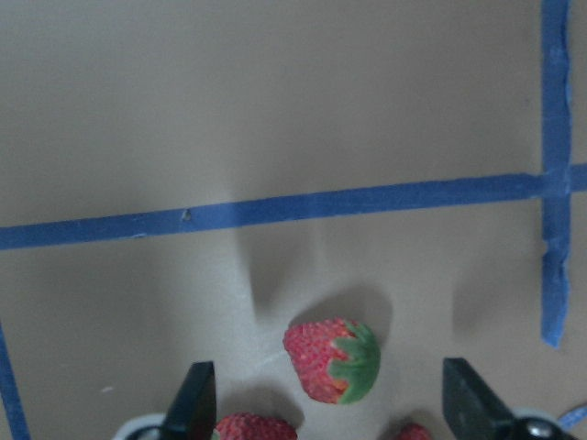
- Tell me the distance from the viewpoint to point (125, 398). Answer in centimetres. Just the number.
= 18.9
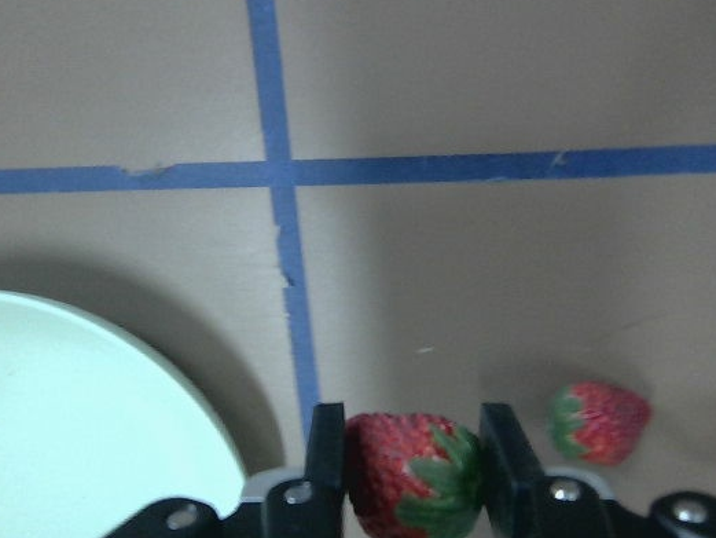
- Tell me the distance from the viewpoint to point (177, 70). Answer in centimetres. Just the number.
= 23.1
